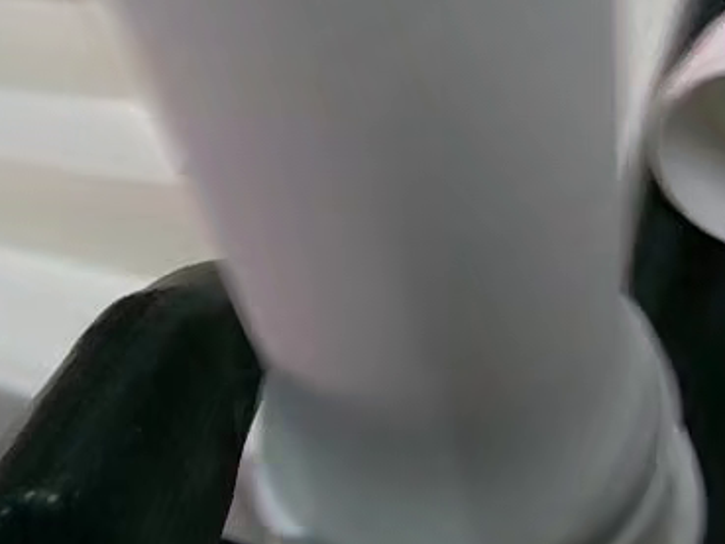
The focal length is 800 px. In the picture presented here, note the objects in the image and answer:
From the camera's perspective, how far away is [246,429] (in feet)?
0.262

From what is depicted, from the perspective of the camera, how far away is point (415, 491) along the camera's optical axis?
0.076 m

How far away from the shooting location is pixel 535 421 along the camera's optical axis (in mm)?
71

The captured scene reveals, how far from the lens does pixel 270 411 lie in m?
0.083

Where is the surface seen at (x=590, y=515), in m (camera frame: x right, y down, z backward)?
(0.022, 0.023, -0.076)

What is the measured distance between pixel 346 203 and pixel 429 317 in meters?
0.012

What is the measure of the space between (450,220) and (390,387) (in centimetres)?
1.8

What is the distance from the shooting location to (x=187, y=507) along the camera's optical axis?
0.071 meters

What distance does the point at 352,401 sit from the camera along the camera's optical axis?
0.236 ft

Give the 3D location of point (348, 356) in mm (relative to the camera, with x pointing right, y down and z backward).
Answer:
(-1, 7, -68)

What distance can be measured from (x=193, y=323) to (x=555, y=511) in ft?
0.125

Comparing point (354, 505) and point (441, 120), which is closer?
point (441, 120)

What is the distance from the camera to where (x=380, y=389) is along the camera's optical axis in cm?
6.9

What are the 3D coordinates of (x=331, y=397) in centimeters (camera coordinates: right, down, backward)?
(-0.3, 1.1, -7.4)

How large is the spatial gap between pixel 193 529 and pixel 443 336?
2.8 centimetres

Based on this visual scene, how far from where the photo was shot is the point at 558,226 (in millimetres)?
60

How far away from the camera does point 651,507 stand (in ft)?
0.267

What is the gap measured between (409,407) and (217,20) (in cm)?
3.5
